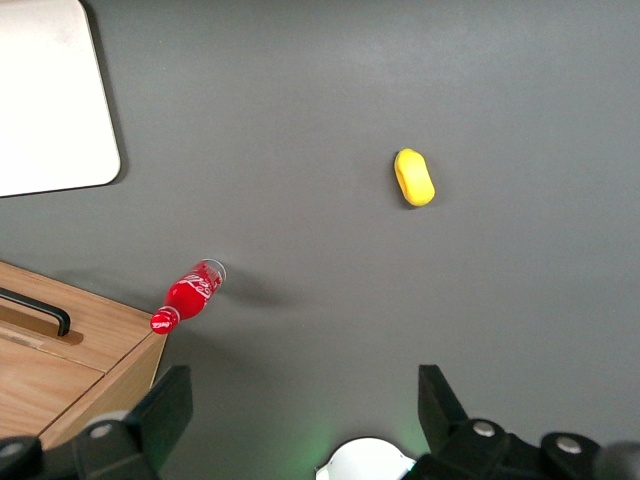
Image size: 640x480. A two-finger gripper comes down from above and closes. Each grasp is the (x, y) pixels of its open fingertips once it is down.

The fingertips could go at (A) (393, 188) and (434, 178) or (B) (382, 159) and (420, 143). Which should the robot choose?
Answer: A

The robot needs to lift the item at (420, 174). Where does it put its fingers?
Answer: [[392, 185], [430, 170]]

